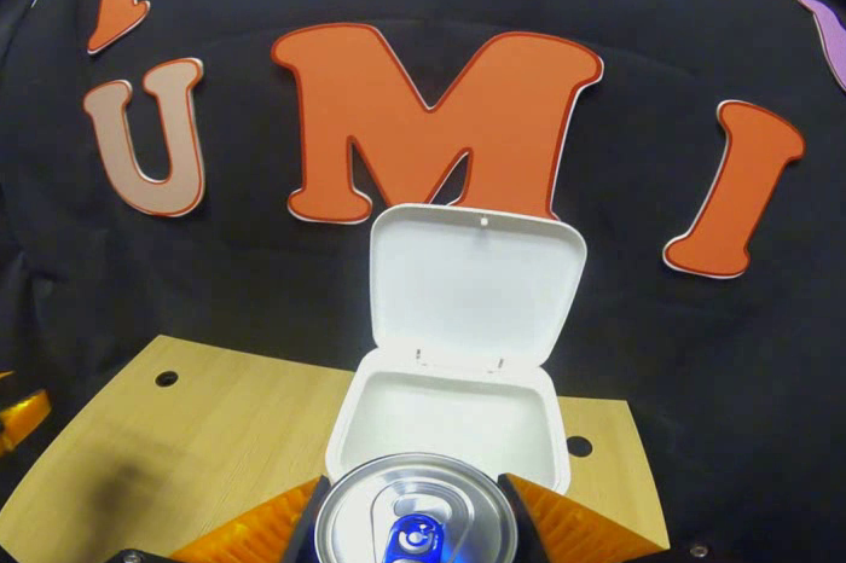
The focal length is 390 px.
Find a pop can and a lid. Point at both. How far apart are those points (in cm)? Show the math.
Pop can: pixel (412, 523), depth ≈ 9.7 cm
Lid: pixel (477, 270), depth ≈ 33.2 cm
Offset across the image ≈ 12.9 cm
Depth offset = 33.2 − 9.7 = 23.5 cm
Total distance = √(offset across the image² + depth offset²) = √(12.9² + 23.5²) = 26.8 cm
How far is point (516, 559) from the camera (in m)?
0.092
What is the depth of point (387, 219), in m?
0.306
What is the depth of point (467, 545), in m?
0.093
